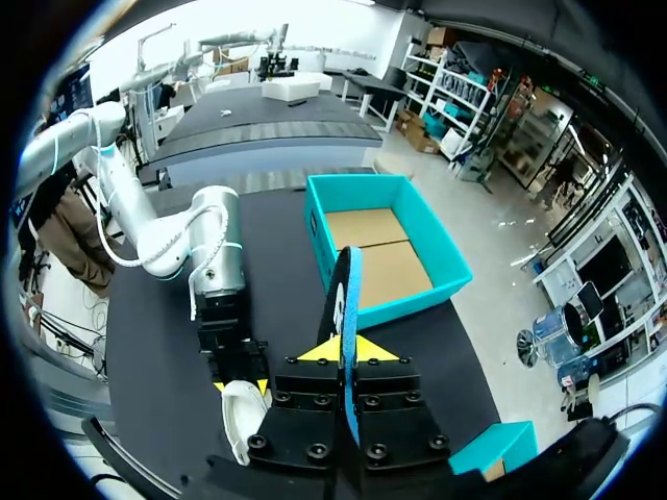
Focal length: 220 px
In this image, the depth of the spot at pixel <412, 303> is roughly 41.2 cm.
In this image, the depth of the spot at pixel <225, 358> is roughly 31.4 cm.
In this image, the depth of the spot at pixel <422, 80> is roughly 287.5 cm.
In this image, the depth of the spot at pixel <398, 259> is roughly 60.4 cm.
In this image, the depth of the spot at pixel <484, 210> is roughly 246.3 cm.
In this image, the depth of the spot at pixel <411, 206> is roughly 62.1 cm.
